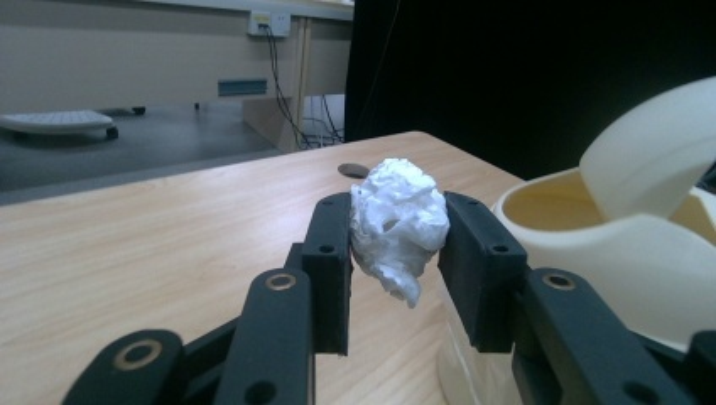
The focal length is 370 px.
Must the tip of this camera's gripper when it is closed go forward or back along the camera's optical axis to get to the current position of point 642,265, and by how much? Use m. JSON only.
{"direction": "forward", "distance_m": 0.032}

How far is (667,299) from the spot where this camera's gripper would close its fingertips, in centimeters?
12.0

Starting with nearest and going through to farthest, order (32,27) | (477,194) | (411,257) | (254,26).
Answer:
1. (411,257)
2. (477,194)
3. (32,27)
4. (254,26)

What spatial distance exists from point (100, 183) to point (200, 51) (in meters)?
0.655

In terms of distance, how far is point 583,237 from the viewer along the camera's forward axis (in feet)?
0.525

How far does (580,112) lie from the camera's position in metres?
0.940

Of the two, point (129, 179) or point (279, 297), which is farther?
point (129, 179)

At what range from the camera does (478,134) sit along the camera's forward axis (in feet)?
4.015

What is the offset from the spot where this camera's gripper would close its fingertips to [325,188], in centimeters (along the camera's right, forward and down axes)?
(-5.4, 37.2, -2.7)

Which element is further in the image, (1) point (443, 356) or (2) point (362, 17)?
(2) point (362, 17)

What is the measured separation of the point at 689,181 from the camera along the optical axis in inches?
5.45

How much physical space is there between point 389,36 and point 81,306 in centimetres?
138.0

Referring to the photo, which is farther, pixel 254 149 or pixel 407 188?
pixel 254 149

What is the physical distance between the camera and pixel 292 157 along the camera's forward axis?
0.549 meters

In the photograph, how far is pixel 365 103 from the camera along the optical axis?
1618 millimetres

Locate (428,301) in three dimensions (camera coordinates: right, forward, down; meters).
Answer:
(0.064, 0.337, 0.091)

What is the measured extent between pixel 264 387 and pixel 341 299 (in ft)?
0.098

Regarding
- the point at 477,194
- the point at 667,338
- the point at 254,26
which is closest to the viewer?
the point at 667,338

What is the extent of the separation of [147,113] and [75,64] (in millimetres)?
989

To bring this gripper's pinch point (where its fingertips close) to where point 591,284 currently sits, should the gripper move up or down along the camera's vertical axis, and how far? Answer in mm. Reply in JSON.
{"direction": "down", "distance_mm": 27}

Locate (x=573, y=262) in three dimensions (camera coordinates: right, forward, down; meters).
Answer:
(0.094, 0.160, 0.026)

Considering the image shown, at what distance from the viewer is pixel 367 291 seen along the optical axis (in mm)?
336

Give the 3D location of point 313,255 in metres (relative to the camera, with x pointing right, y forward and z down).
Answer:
(-0.009, 0.074, 0.011)

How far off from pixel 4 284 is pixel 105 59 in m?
1.195

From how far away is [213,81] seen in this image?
1.448m

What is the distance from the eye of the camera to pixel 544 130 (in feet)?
3.377

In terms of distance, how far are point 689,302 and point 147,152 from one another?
1950 millimetres
